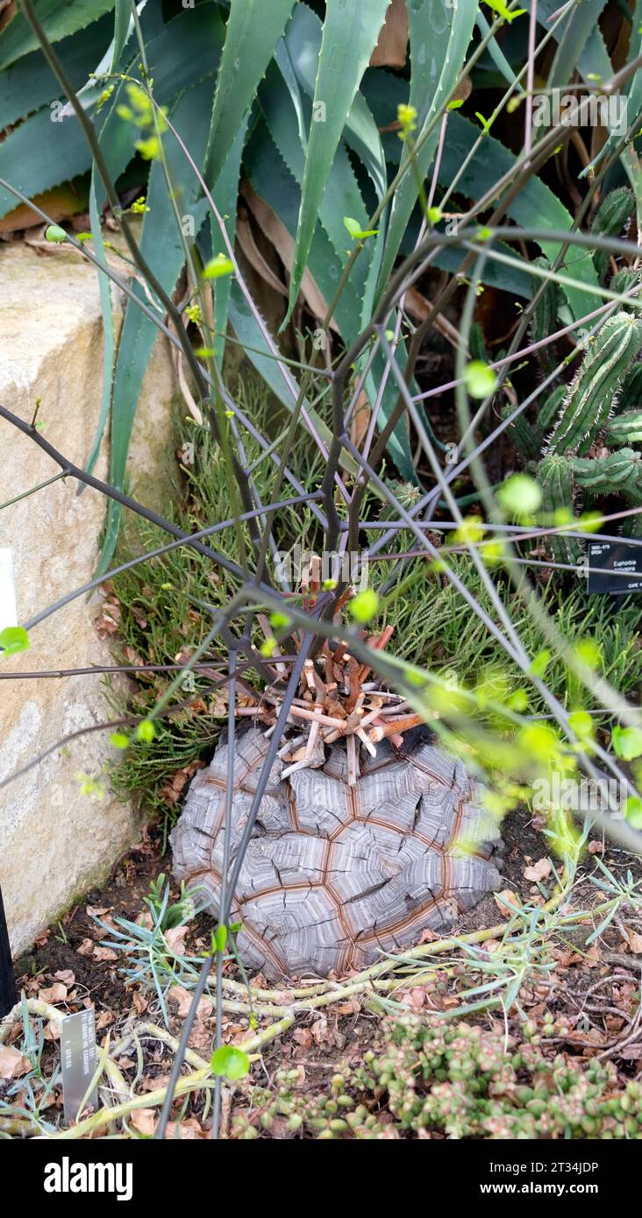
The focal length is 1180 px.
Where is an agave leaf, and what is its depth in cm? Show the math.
Location: (165, 271)
Edge pixels: (99, 570), (197, 84)
Span in the image = sqrt((197 - 99)**2 + (570 - 84)**2) = 496 px
Actual span ~ 53.4 cm
Distance from the camera = focal length * actual span / span in the image = 1180 * 53.4 / 496 = 127.0 cm
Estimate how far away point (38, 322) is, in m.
1.235
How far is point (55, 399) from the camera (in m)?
1.214
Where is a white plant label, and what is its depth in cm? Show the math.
Location: (78, 1061)
Edge pixels: (74, 1120), (79, 1011)
Span in the image = sqrt((79 - 74)**2 + (1120 - 1011)**2) = 109 px
Actual span ~ 9.1 cm
Distance from the camera = focal length * actual span / span in the image = 1180 * 9.1 / 109 = 98.5 cm
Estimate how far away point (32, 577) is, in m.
1.186
